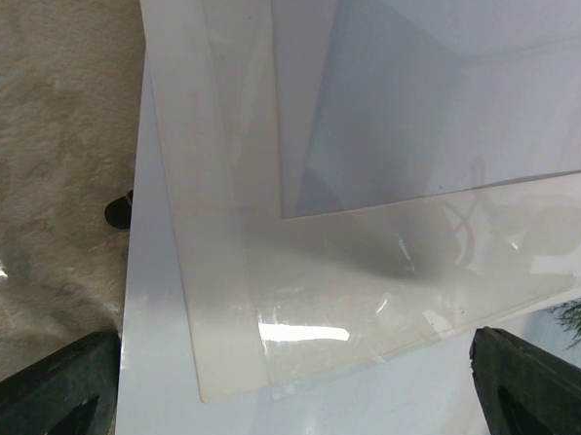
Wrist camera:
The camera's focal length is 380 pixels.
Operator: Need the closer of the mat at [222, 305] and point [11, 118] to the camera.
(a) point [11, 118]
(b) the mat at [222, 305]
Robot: a
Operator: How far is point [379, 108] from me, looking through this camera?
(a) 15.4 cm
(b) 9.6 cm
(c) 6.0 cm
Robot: b
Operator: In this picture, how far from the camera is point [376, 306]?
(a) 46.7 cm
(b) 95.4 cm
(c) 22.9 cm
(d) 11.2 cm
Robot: d
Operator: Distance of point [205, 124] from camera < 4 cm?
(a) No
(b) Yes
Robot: a
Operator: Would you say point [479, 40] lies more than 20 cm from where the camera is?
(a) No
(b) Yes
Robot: a
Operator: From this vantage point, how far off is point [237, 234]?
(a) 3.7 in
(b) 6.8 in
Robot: a
